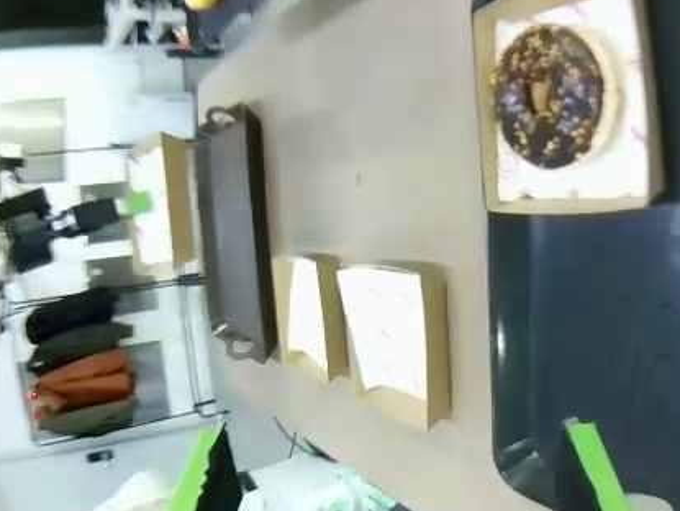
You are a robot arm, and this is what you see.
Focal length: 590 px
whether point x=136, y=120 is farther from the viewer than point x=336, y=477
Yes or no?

Yes.

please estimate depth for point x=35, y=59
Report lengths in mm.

~3632 millimeters.

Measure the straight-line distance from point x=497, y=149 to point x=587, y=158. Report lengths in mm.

~79 millimeters.

